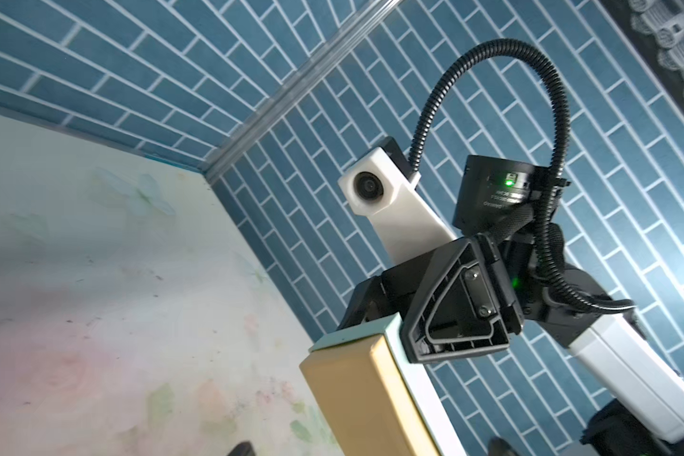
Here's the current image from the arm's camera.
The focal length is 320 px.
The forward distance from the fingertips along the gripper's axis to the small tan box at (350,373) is 38mm.
